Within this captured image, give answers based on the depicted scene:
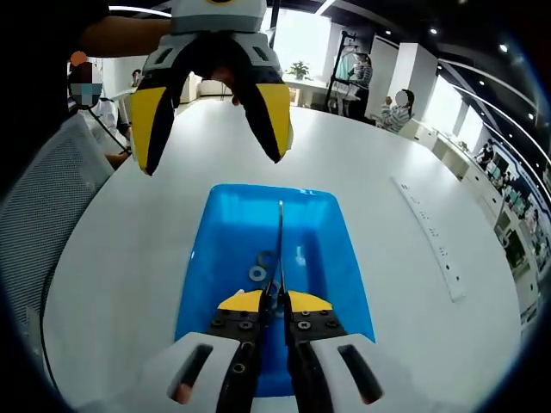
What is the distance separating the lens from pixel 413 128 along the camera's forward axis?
8.646 ft

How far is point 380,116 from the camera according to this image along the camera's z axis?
1.64 meters

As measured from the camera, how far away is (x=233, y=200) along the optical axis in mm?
174

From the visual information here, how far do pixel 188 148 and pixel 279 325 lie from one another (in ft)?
1.10

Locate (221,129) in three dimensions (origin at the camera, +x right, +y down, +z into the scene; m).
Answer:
(-0.132, -0.196, 0.394)

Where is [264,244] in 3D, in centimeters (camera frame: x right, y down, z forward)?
(-1.2, 3.6, 18.6)

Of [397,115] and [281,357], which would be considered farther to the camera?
[397,115]

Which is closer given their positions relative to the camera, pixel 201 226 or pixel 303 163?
pixel 201 226

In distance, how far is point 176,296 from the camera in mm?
134

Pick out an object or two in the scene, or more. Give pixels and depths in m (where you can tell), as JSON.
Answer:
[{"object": "tweezers", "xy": [280, 249]}, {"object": "blue container", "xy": [331, 259], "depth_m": 0.158}]

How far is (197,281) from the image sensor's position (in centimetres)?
11.5

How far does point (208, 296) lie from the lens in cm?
13.4

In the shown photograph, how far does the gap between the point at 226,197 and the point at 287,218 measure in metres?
0.07

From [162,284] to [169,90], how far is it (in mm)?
160

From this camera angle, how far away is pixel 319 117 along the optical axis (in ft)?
1.91

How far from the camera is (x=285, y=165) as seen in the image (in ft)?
1.00

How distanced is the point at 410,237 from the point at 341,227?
16.7 cm

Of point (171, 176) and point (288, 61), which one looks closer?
point (171, 176)
